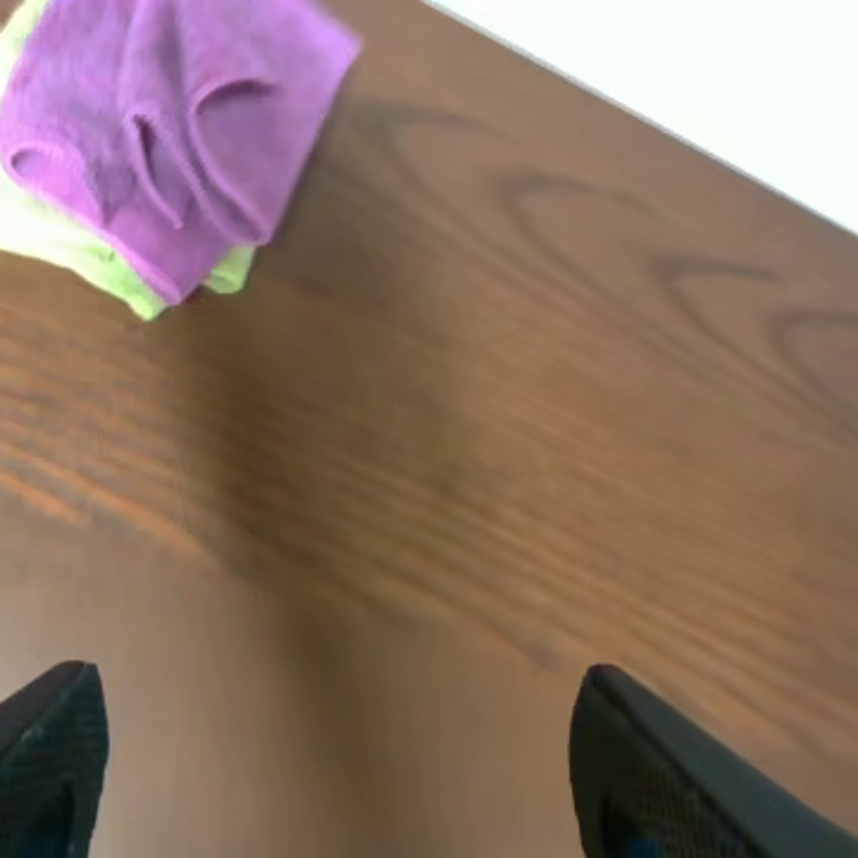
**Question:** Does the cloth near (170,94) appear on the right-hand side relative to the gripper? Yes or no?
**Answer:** no

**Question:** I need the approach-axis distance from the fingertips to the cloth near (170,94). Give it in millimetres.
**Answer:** The forward distance from the fingertips along the approach axis to the cloth near (170,94) is 239 millimetres.

